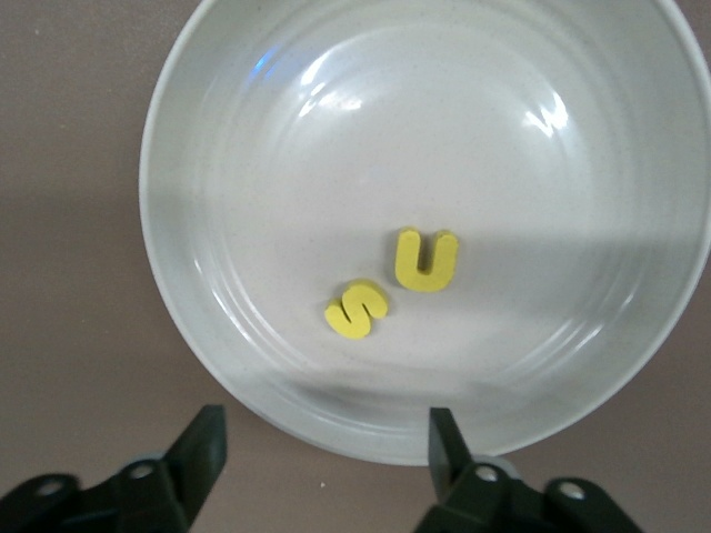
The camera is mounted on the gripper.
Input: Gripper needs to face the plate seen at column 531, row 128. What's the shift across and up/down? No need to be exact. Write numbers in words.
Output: seven centimetres right; eleven centimetres up
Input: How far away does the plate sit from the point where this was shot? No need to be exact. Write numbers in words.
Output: sixteen centimetres
